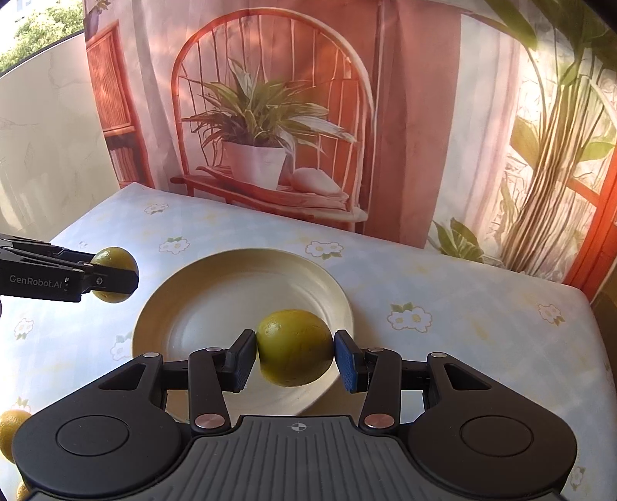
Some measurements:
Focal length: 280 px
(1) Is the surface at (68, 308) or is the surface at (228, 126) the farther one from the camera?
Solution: The surface at (228, 126).
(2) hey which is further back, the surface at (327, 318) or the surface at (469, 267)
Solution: The surface at (469, 267).
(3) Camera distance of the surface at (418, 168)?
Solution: Roughly 39.3 centimetres.
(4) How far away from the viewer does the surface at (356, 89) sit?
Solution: Roughly 34.5 centimetres.
